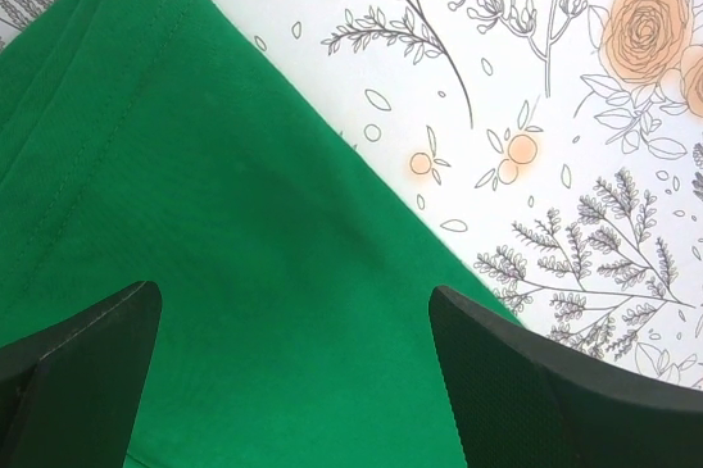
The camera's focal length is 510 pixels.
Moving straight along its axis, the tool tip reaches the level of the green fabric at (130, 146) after 4.1 centimeters.
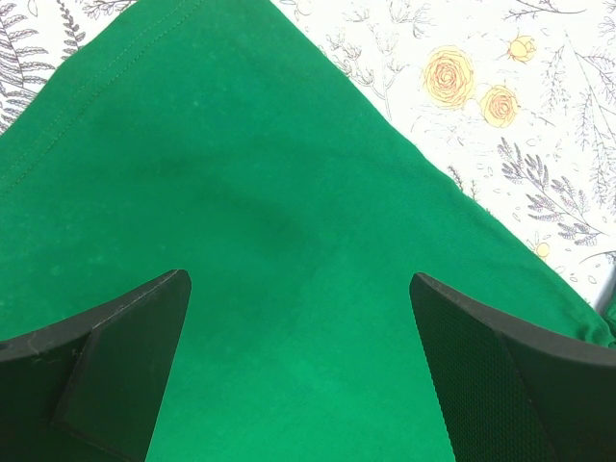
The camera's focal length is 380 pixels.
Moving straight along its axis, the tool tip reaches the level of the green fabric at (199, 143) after 8.7 centimeters.
